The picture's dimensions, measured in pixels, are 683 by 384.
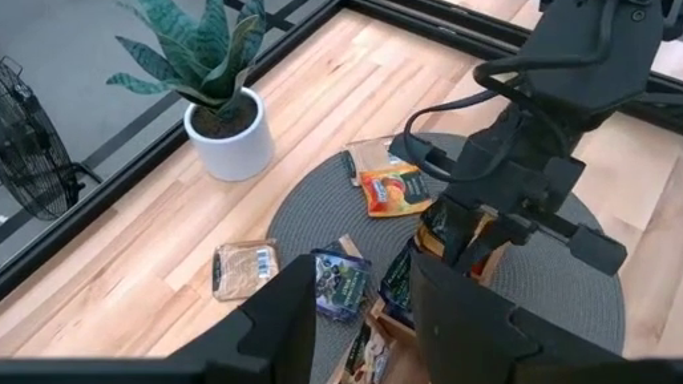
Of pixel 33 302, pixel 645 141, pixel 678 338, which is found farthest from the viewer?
pixel 645 141

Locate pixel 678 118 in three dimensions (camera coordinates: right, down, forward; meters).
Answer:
(0.415, -0.090, 0.542)

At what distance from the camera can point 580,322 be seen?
419 millimetres

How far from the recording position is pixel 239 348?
0.198 feet

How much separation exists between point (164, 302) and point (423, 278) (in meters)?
0.423

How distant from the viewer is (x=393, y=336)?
0.393 meters

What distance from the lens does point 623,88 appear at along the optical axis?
226 mm

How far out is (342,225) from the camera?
19.34 inches

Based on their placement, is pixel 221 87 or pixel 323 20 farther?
pixel 323 20

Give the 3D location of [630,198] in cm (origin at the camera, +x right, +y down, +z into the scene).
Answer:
(33.0, 0.8, 49.9)

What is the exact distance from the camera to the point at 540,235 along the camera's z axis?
0.473 metres

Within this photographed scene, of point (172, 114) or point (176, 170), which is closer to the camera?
point (176, 170)

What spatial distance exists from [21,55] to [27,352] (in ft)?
7.529

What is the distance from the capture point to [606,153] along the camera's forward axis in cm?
53.7

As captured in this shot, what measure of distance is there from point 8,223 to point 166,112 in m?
0.728

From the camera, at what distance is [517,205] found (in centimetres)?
27.5

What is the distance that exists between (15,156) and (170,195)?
1.109 metres

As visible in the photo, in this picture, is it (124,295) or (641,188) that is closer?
(124,295)

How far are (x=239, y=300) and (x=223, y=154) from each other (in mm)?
167

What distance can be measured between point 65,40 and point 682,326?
2.631m

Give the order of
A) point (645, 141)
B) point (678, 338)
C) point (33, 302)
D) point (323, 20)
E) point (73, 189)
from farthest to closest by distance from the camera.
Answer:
point (73, 189), point (323, 20), point (645, 141), point (33, 302), point (678, 338)

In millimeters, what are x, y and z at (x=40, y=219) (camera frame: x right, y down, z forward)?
(-996, 92, 1375)

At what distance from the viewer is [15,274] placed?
461 millimetres
